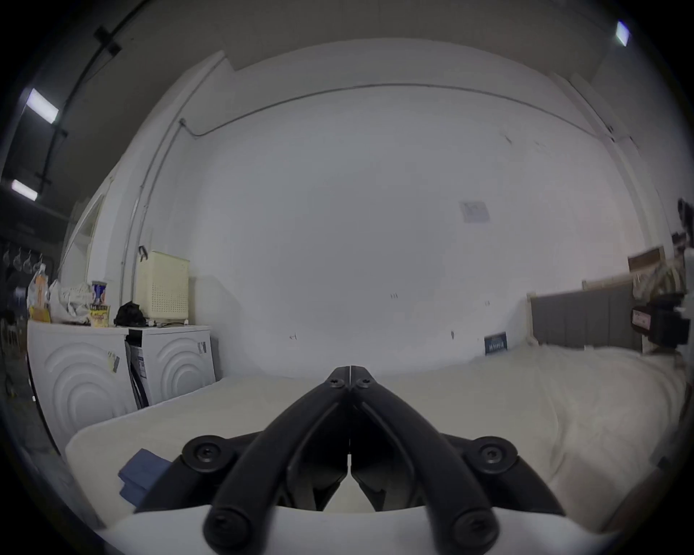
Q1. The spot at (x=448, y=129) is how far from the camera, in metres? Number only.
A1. 1.352

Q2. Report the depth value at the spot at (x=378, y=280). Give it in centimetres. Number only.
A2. 122.4

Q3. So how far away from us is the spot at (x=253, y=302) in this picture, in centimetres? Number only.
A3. 131.3

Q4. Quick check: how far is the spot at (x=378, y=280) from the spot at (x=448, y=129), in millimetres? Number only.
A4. 1489

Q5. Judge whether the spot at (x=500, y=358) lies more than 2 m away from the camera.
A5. No

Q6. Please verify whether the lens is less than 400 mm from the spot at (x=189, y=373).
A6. No

